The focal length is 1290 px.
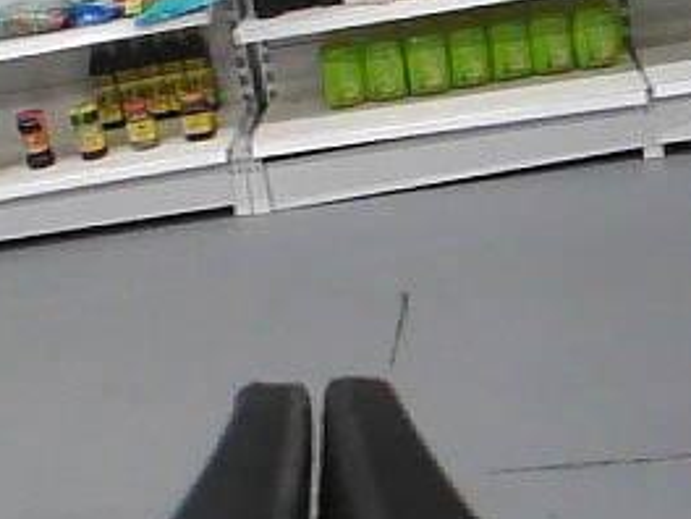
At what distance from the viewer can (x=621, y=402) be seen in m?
1.943

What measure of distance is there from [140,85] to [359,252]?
2.648 ft

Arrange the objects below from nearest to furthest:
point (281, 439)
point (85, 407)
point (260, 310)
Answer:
point (281, 439) → point (85, 407) → point (260, 310)

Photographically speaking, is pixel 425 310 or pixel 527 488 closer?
pixel 527 488

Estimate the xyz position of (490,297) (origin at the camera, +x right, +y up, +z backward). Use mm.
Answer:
(258, -68, -2337)

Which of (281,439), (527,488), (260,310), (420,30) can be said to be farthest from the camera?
(420,30)

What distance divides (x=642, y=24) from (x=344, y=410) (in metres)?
3.127

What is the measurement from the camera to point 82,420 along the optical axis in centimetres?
218.3

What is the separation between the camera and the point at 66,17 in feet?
9.640

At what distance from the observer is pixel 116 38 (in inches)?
112.53

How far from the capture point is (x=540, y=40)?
2.952 m

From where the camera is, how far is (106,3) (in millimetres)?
3018

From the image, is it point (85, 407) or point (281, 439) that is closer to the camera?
point (281, 439)

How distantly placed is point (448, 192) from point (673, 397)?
1022 mm

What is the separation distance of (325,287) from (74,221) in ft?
2.513

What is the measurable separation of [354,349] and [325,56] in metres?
0.986

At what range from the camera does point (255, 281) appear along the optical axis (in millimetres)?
2601

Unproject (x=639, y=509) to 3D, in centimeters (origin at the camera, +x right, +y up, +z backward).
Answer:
(37.3, -31.7, -170.0)

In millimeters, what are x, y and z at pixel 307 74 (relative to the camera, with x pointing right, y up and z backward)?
(-96, 463, -3223)

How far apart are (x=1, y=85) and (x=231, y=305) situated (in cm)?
111.9

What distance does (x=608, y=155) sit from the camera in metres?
2.881

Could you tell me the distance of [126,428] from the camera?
212.8 centimetres
